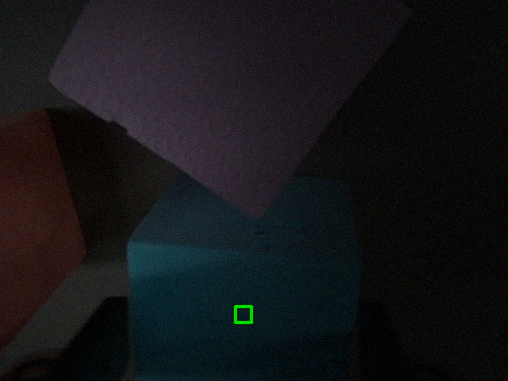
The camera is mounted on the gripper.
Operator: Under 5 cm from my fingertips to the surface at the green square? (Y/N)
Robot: Y
